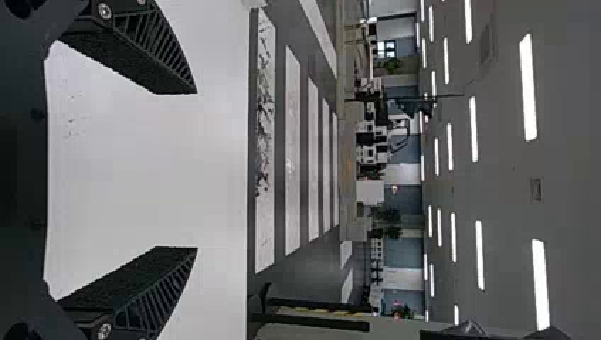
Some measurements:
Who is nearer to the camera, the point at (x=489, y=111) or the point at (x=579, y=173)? The point at (x=579, y=173), I think.
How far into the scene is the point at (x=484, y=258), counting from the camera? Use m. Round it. It's roughly 5.5 meters from the lens.
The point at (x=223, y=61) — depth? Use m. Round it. About 0.6 meters from the camera.
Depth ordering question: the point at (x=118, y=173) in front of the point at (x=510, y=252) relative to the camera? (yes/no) Yes.
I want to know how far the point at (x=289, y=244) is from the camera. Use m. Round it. The point at (x=289, y=244) sits about 3.3 meters away.
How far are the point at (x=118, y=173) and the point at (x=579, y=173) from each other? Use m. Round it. Approximately 3.6 meters.
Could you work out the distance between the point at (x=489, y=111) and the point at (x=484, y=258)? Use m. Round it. They're about 2.6 meters apart.
